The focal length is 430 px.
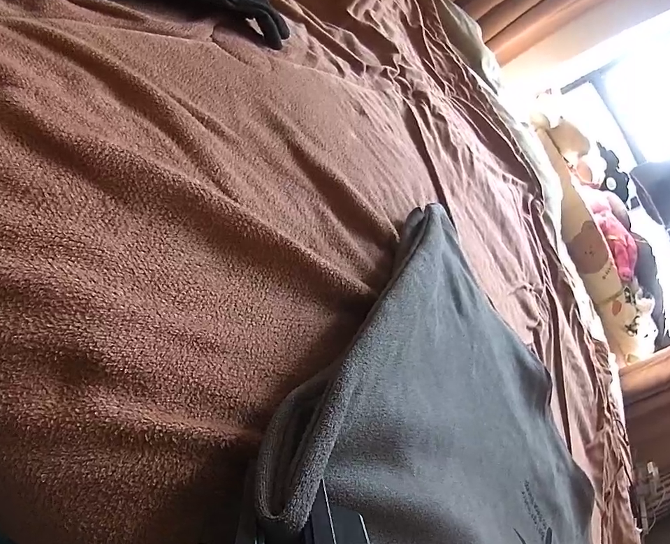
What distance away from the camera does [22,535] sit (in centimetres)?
7.2

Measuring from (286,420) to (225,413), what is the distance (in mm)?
19

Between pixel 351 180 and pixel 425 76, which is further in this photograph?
pixel 425 76

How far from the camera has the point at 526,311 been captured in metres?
0.57

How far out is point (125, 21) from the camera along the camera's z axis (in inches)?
7.64

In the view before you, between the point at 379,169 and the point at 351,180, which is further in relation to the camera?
the point at 379,169

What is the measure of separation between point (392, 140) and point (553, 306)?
16.71 inches

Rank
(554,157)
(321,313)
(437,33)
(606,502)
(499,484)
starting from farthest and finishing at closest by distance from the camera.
(554,157), (437,33), (606,502), (499,484), (321,313)

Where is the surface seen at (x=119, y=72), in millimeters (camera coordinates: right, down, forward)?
(-91, -95, 161)

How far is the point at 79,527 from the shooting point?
76 mm

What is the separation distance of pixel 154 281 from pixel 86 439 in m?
0.05

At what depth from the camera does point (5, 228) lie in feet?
0.30

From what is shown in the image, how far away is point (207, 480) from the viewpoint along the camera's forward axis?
0.10 meters

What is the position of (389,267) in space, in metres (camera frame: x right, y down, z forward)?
(0.033, -0.003, 0.262)

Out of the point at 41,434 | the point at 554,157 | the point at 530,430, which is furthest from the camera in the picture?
the point at 554,157

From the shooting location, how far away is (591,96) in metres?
2.15

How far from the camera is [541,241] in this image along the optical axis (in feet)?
2.85

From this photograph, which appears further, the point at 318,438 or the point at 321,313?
the point at 321,313

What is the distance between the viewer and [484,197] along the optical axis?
634mm

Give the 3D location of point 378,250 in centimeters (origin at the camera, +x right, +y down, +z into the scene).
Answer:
(2.7, -1.4, 26.4)

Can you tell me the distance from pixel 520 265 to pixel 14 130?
660 mm

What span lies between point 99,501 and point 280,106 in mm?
251

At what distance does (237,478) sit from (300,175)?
175 mm
